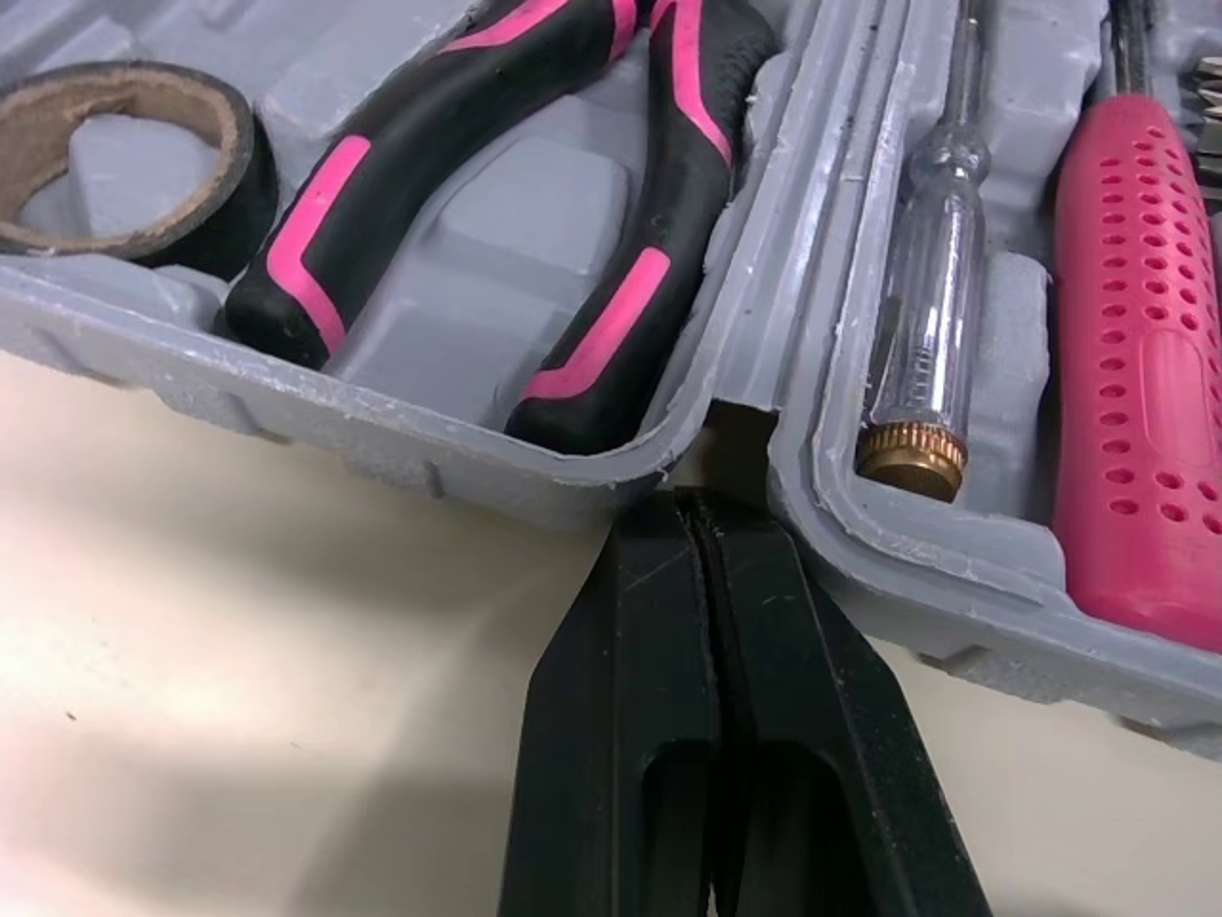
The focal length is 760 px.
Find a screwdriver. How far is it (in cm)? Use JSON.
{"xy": [913, 444], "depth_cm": 9.1}
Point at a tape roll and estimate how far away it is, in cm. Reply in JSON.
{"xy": [214, 230], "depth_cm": 10.5}
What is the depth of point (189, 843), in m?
0.079
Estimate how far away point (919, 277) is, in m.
0.110
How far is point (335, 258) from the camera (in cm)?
10.0
